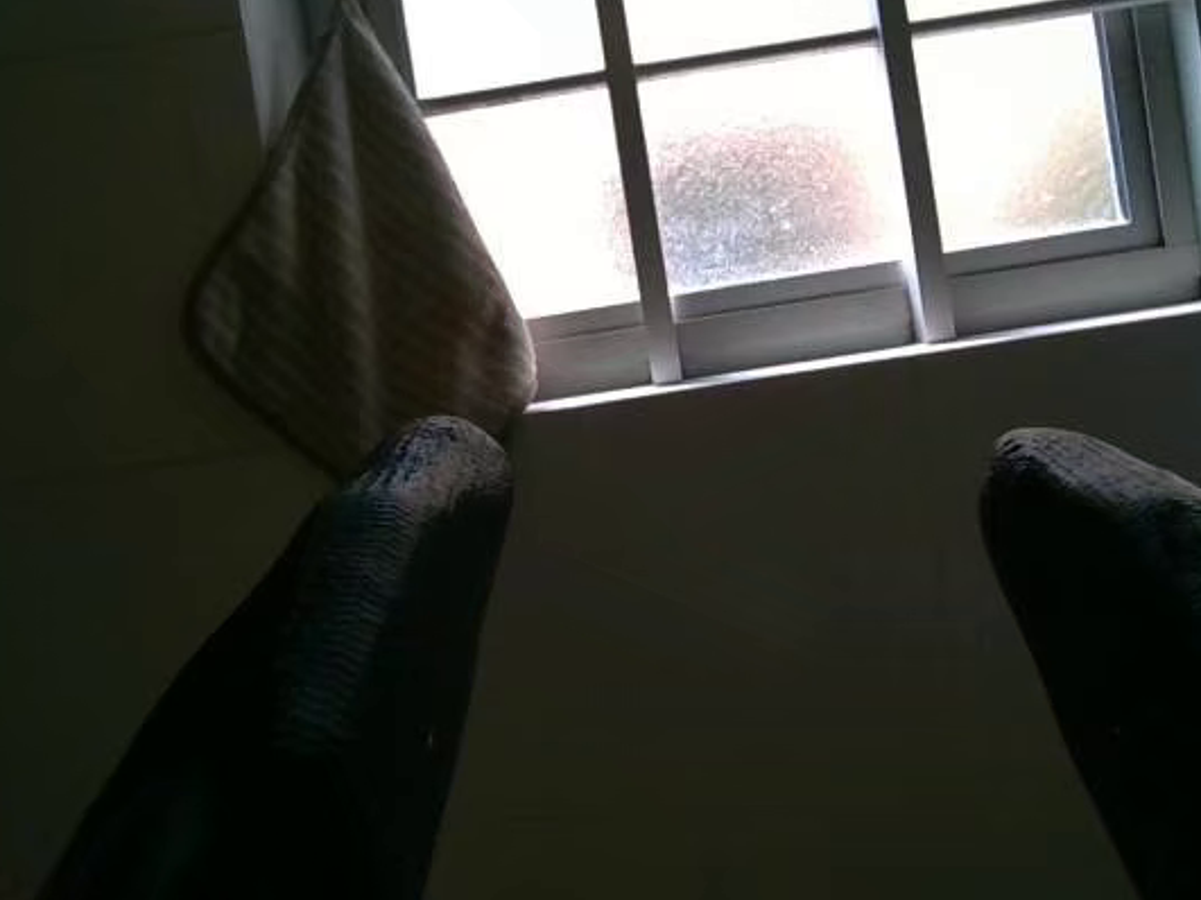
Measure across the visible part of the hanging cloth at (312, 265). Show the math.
Physical size ≈ 16.8 cm
Edge pixels: (188, 327), (460, 193)
Size in the image = √((460 − 188)² + (327 − 193)²) = 303 px
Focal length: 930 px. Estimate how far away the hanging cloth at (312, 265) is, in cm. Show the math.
Distance = focal length × physical size ÷ size in the image = 930 × 16.8 ÷ 303 = 51.6 cm
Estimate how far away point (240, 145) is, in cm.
52.0
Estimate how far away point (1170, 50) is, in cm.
59.4
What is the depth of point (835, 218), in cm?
62.0
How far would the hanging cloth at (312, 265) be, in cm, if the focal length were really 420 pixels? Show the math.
Distance = focal length × physical size ÷ size in the image = 420 × 16.8 ÷ 303 = 23.3 cm
